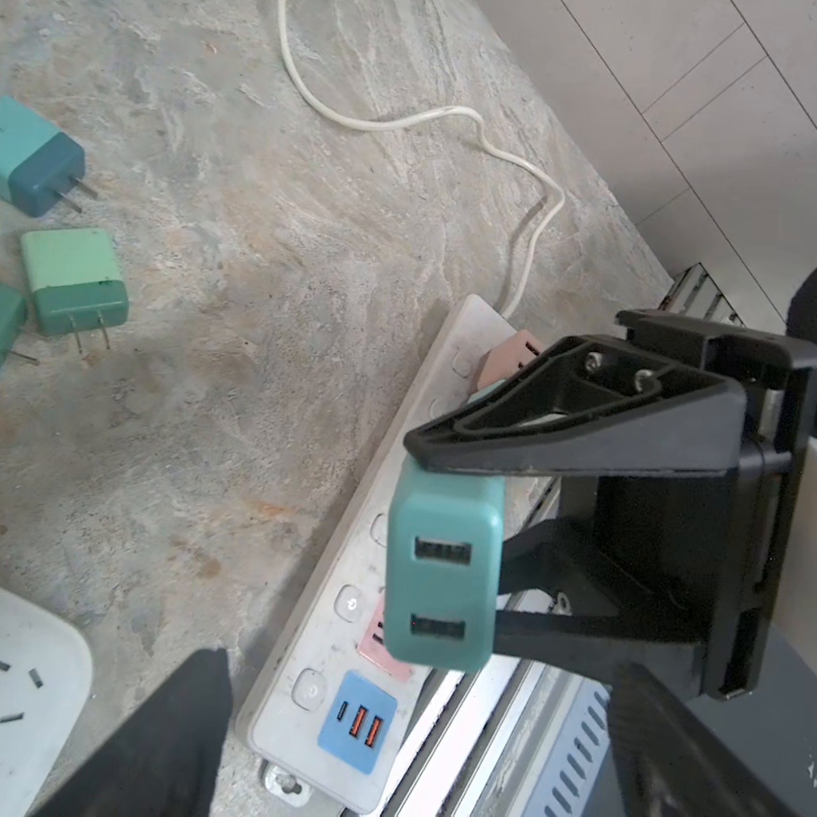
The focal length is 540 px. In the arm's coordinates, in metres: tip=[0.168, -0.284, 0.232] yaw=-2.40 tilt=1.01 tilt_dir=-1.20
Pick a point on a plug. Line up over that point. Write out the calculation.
Plug: pixel (446, 578)
Going straight down, the gripper lands at: (186, 656)
Offset right in the image ≈ 0.018 m
Offset up in the image ≈ 0.018 m
Image right, in the arm's axes = (cos(yaw), sin(yaw)) = (cos(-2.40), sin(-2.40)) = (-0.737, -0.675)
Image up, in the arm's axes = (-sin(yaw), cos(yaw)) = (0.675, -0.737)
Move = offset right * image right + offset up * image up = 0.018 * (-0.737, -0.675) + 0.018 * (0.675, -0.737) = (-0.001, -0.025) m
New position = tip + move = (0.168, -0.284) + (-0.001, -0.025) = (0.167, -0.309) m
Distance to move = sqrt((-0.001)^2 + (-0.025)^2) = 0.025 m
Lined up to begin with (within 0.02 m)? 0.025 >= 0.02, so no
